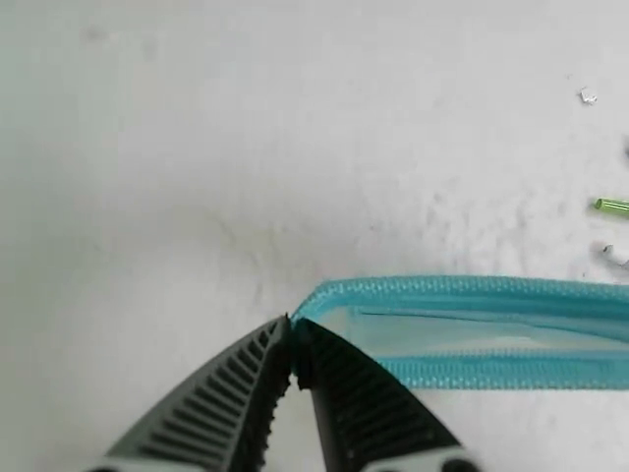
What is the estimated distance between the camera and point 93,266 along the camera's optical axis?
0.29 metres

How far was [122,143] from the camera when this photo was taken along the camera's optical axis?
11.78 inches

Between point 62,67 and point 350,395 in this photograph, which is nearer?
point 350,395

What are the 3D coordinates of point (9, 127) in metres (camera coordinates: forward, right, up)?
(0.305, -0.209, 0.072)

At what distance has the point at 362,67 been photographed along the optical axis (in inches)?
11.49

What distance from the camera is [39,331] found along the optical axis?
0.966 ft

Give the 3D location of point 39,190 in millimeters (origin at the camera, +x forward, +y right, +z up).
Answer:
(301, -185, 29)

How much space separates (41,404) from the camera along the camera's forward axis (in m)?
0.29

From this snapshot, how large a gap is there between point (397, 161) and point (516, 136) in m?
0.08

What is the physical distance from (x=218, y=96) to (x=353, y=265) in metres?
0.14

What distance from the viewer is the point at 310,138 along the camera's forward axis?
0.29 m

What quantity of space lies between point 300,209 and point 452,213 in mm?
98

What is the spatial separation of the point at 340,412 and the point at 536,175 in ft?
0.80

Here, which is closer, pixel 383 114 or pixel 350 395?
pixel 350 395

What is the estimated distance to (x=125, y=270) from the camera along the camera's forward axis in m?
0.29

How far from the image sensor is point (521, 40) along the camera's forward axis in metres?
0.29

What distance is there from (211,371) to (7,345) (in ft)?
0.88

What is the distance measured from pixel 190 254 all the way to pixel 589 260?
25.5 centimetres

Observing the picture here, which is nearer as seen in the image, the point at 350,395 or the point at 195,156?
the point at 350,395

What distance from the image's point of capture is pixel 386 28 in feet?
0.96

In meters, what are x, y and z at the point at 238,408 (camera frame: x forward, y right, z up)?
(0.091, -0.016, -0.036)
